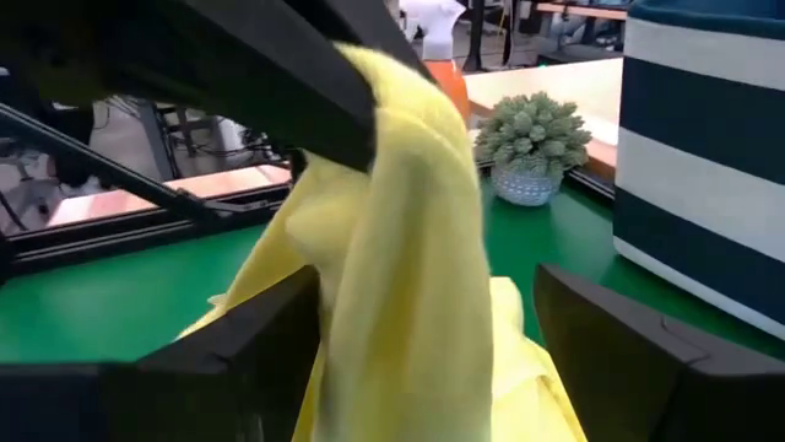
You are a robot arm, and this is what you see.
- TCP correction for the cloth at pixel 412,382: Left by 0.2 in / down by 0.1 in.
